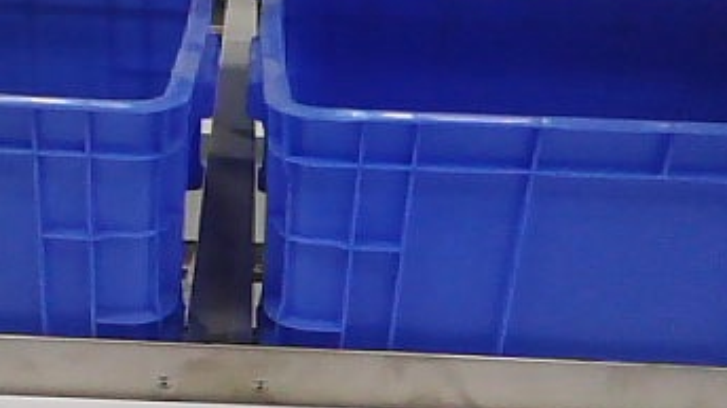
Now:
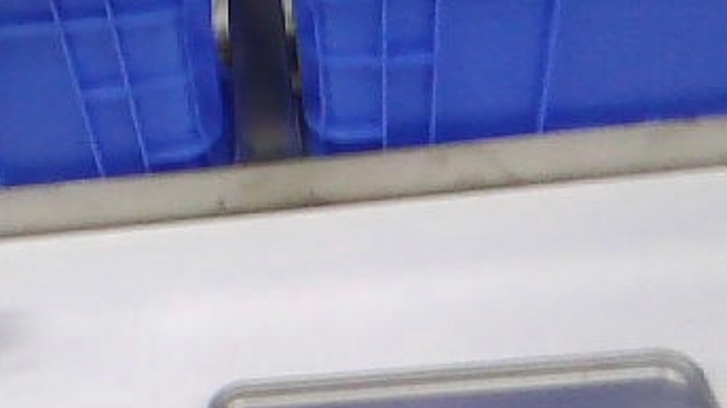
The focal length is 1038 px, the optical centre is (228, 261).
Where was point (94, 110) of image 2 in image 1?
[51, 255]
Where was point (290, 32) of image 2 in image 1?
[258, 240]
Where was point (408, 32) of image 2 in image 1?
[380, 222]
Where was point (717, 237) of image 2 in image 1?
out of view
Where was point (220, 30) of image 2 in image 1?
[189, 229]
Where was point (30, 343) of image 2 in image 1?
out of view
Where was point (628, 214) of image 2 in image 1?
out of view
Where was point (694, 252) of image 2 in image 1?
out of view
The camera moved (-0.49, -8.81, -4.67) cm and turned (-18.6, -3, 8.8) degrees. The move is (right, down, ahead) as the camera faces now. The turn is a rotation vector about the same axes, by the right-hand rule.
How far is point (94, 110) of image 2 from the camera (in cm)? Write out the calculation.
Match in image 1: (51, 255)
Lens distortion: small
With the camera's turn undone = (51, 255) rotated by (18.6, 3, -8.8) degrees = (73, -67)
Disparity in y = -67 − 110 = -177 px
Pixels from centre = -67 − 261 = -328 px
Depth = (focal length × move down − pixels from centre × move ahead) / disparity = (1038 × (-8.81) − (-328) × (-4.67)) / (-177) = (-9144.78 − 1531.76) / (-177) = -10676.54 / (-177) = 60.3 cm
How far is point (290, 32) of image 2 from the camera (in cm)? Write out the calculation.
Match in image 1: (258, 240)
Lens distortion: small
With the camera's turn undone = (258, 240) rotated by (18.6, 3, -8.8) degrees = (285, -120)
Disparity in y = -120 − 32 = -152 px
Pixels from centre = -120 − 261 = -381 px
Depth = (focal length × move down − pixels from centre × move ahead) / disparity = (1038 × (-8.81) − (-381) × (-4.67)) / (-152) = (-9144.78 − 1779.27) / (-152) = -10924.05 / (-152) = 71.9 cm
